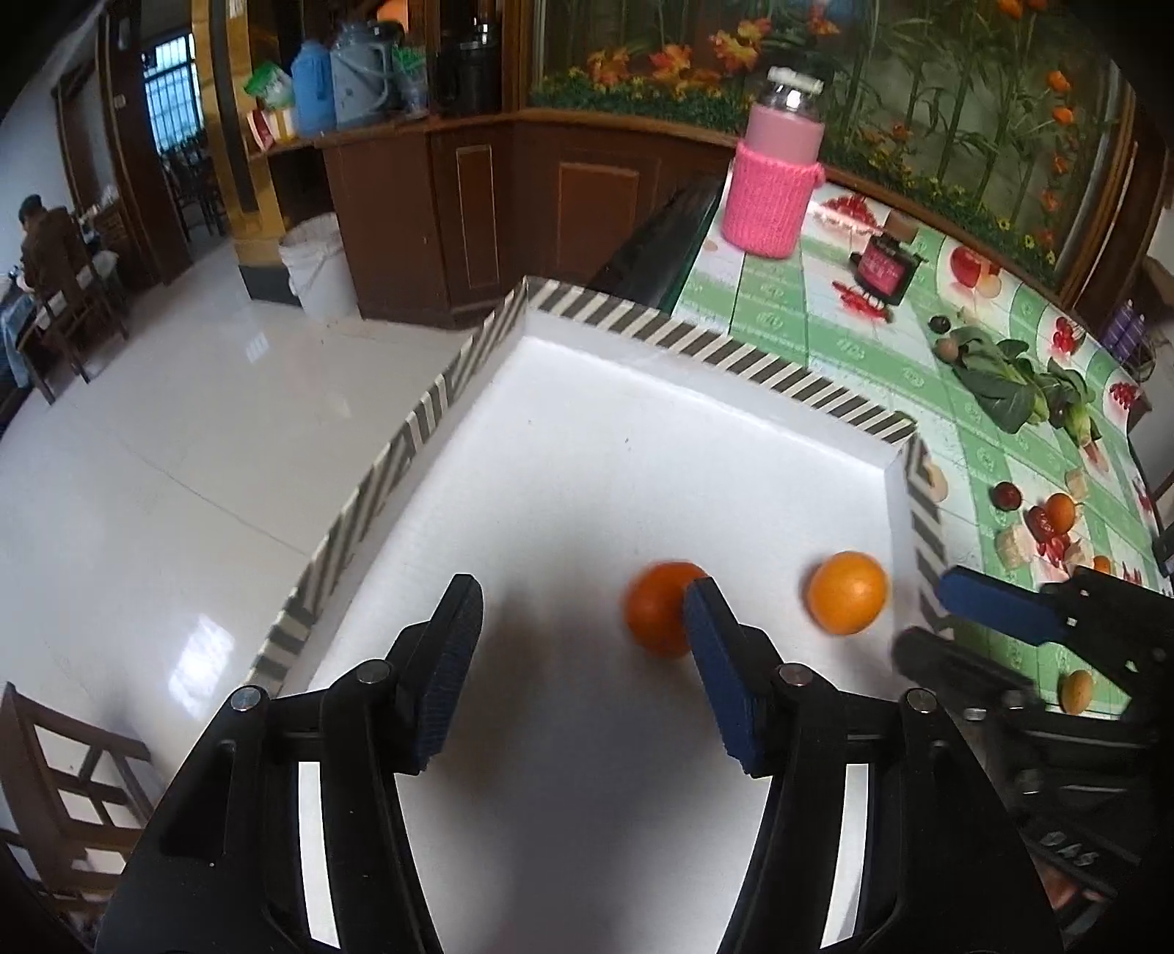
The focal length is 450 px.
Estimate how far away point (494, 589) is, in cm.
15.7
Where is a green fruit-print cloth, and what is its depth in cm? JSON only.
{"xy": [830, 321], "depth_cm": 30.9}
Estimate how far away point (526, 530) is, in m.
0.171
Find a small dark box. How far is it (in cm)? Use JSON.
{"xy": [884, 268], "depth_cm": 32.6}
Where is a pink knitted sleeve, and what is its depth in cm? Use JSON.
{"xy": [773, 191], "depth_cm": 30.8}
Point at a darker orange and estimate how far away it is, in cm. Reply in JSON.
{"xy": [656, 607], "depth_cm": 13.7}
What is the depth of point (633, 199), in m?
1.067
